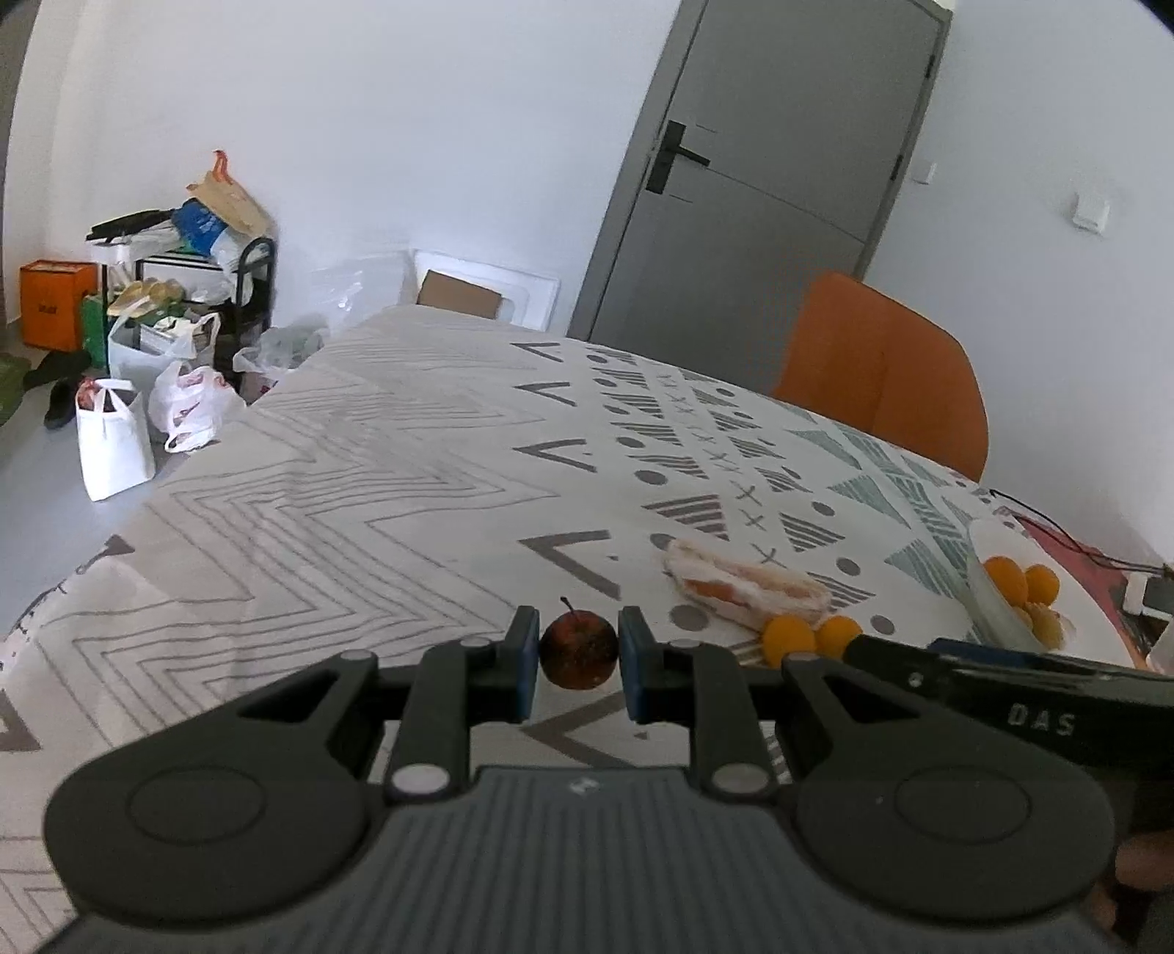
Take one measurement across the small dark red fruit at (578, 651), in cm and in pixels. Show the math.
True size ≈ 2.1 cm
Endpoints: (578, 610), (578, 690)
Apparent size = 690 − 610 = 80 px
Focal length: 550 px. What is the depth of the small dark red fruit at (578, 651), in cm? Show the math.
Distance = focal length × true size ÷ apparent size = 550 × 2.1 ÷ 80 = 14.4 cm
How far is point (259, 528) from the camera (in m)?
0.186
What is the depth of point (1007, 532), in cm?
35.4
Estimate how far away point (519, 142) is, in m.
1.350
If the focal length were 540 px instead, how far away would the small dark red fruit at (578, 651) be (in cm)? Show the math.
Distance = focal length × true size ÷ apparent size = 540 × 2.1 ÷ 80 = 14.2 cm
